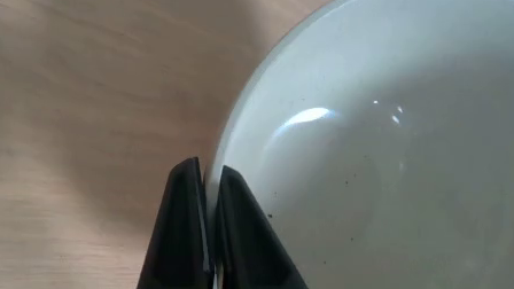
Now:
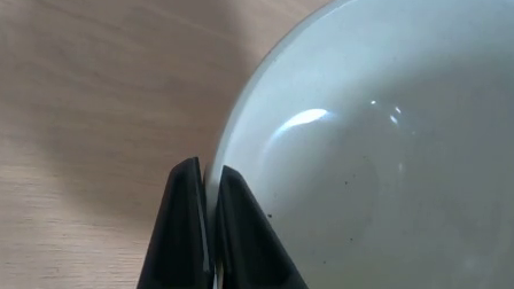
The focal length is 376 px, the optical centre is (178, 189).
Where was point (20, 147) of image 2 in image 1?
[18, 158]
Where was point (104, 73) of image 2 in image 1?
[107, 82]
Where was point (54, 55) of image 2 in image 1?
[55, 63]
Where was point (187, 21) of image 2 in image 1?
[193, 27]
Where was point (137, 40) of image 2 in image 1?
[140, 47]
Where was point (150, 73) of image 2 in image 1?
[154, 81]
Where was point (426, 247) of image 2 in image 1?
[432, 266]
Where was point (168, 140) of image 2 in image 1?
[170, 150]
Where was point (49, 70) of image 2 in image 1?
[50, 79]
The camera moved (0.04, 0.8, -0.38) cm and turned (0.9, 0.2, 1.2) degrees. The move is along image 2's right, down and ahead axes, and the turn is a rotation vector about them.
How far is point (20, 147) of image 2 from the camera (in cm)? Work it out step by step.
Match in image 1: (18, 158)
Lens distortion: small
Corrected for the turn = (18, 158) rotated by (-0.9, -0.2, -1.2) degrees = (16, 167)
Disparity in y = 167 - 147 = 20 px
Pixels from centre = 167 - 189 = -22 px
Depth = (focal length * move down - pixels from centre * move ahead) / disparity = (376 * 0.8 - (-22) * (-0.38)) / 20 = (300.8 - 8.36) / 20 = 292.44 / 20 = 14.6 cm
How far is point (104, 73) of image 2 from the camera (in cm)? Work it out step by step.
Match in image 1: (107, 82)
Lens distortion: small
Corrected for the turn = (107, 82) rotated by (-0.9, -0.2, -1.2) degrees = (104, 90)
Disparity in y = 90 - 73 = 17 px
Pixels from centre = 90 - 189 = -99 px
Depth = (focal length * move down - pixels from centre * move ahead) / disparity = (376 * 0.8 - (-99) * (-0.38)) / 17 = (300.8 - 37.62) / 17 = 263.18 / 17 = 15.5 cm
